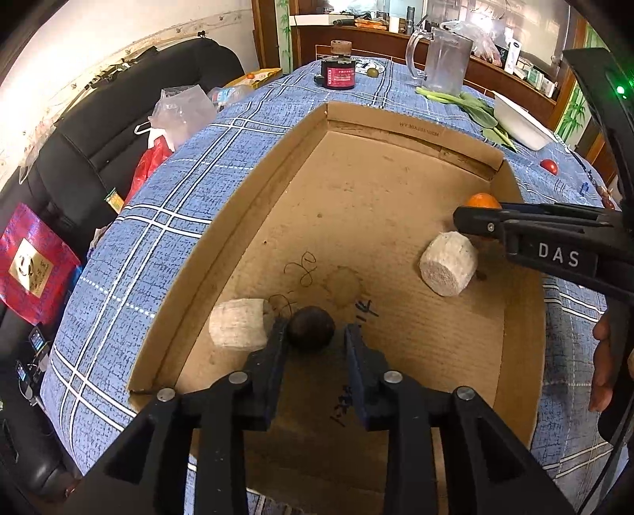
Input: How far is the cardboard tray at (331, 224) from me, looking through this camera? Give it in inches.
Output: 6.8 in
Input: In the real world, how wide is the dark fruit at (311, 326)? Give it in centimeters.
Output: 2.2 cm
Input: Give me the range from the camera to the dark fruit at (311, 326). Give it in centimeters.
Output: 11.4 cm
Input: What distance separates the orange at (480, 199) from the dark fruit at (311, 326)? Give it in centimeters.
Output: 15.4 cm
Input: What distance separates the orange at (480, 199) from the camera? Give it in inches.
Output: 5.9 in
